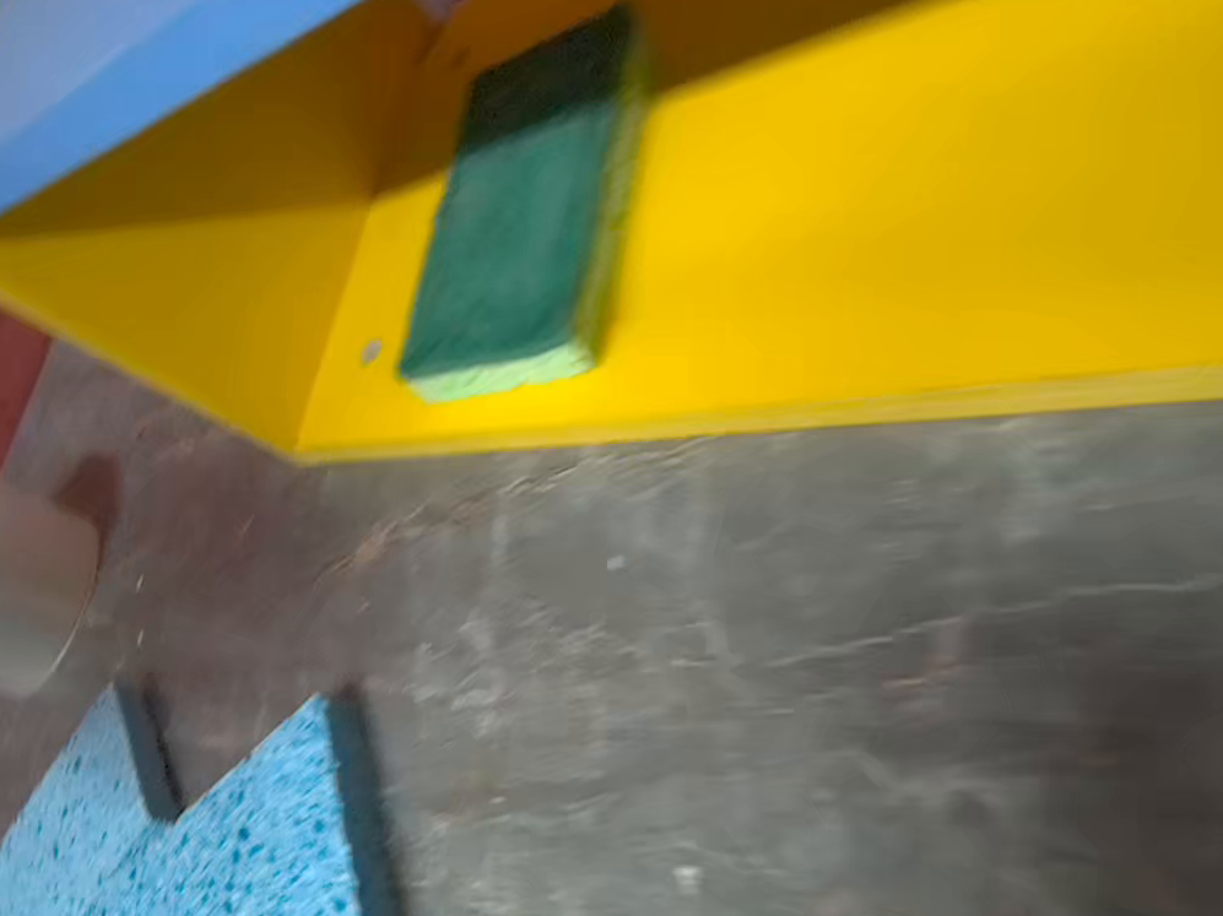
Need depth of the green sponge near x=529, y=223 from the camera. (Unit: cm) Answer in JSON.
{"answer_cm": 25.0}
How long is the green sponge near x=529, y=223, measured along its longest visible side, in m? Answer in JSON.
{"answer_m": 0.116}
